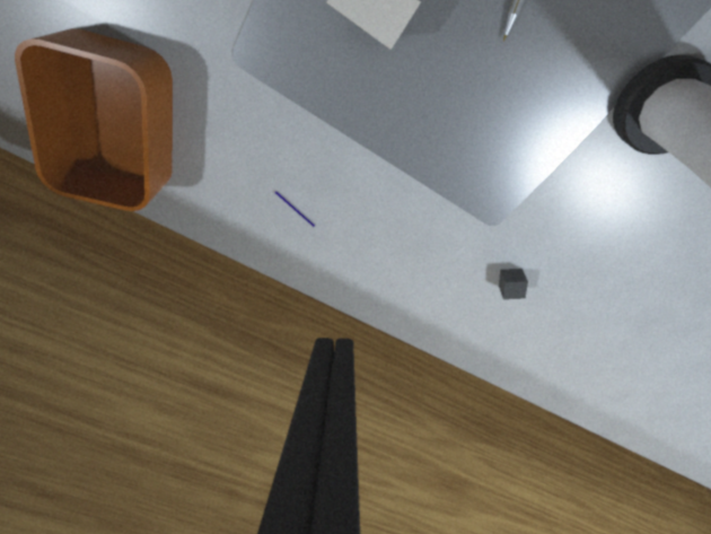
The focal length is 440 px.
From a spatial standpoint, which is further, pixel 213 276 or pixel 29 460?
pixel 213 276

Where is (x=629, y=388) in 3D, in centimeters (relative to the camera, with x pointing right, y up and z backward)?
(42.3, -18.8, -68.1)

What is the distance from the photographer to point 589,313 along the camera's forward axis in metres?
0.595

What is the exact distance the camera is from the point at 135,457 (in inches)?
16.76

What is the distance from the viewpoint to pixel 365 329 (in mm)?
754

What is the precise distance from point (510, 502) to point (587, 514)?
180 mm

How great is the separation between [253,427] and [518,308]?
0.373 m

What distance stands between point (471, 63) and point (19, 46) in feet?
1.303

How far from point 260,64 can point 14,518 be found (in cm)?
44.0

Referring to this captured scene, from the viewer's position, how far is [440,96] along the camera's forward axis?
0.438 metres

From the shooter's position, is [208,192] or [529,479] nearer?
[208,192]

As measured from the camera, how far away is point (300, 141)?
0.473 meters

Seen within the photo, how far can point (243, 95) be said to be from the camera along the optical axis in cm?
44.7

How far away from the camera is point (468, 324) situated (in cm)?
61.7

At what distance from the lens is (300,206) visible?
519mm

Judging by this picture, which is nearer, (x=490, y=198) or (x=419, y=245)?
(x=490, y=198)

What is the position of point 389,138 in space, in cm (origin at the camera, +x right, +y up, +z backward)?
(3.6, 13.6, -46.5)
